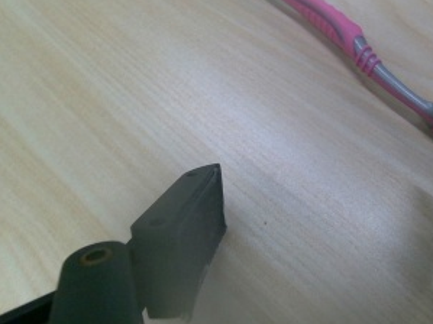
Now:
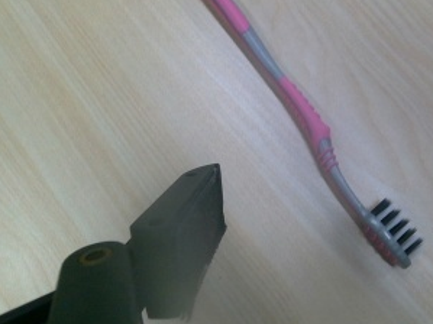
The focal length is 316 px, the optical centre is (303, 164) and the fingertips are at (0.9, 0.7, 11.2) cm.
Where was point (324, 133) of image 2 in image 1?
[355, 31]
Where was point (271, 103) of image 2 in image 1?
[286, 24]
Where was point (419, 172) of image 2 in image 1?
out of view
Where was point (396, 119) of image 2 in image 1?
[431, 16]
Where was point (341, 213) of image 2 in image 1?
[397, 120]
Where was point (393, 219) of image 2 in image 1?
out of view
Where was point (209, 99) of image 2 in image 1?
[215, 32]
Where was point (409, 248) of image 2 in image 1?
out of view
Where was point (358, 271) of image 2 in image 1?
out of view
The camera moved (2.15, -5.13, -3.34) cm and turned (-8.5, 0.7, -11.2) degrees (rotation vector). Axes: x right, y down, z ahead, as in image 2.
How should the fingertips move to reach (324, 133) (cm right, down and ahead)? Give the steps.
In image 1: (355, 31)
Lens distortion: small
With the camera's turn undone = (355, 31) rotated by (8.5, -0.7, 11.2) degrees = (386, -14)
Shift in y = -14 - 133 = -147 px
Pixels from centre = -14 - 164 = -178 px
Depth = (focal length × move down - pixels from centre × move ahead) / shift = (316 × (-5.13) - (-178) × (-3.34)) / (-147) = (-1621.08 - 594.52) / (-147) = -2215.6 / (-147) = 15.1 cm
Right of the camera = (x - centre x) × depth / focal length = (324 - 303) × 15.1 / 316 = 1.0 cm
Down from the camera = (y - centre y) × depth / focal length = (133 - 164) × 15.1 / 316 = -1.5 cm
Offset = (right, down, depth) - fingertips = (1.0, -1.5, 15.1) - (0.9, 0.7, 11.2) = (0.1, -2.2, 3.9) cm
Between the fingers? no
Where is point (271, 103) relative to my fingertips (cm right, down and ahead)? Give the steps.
In image 1: (286, 24)
Lens distortion: small
With the camera's turn undone = (286, 24) rotated by (8.5, -0.7, 11.2) degrees = (315, -37)
Shift in y = -37 - 103 = -140 px
Pixels from centre = -37 - 164 = -201 px
Depth = (focal length × move down - pixels from centre × move ahead) / shift = (316 × (-5.13) - (-201) × (-3.34)) / (-140) = (-1621.08 - 671.34) / (-140) = -2292.42 / (-140) = 16.4 cm
Right of the camera = (x - centre x) × depth / focal length = (271 - 303) × 16.4 / 316 = -1.7 cm
Down from the camera = (y - centre y) × depth / focal length = (103 - 164) × 16.4 / 316 = -3.2 cm
Offset = (right, down, depth) - fingertips = (-1.7, -3.2, 16.4) - (0.9, 0.7, 11.2) = (-2.6, -3.9, 5.2) cm
Between the fingers? no
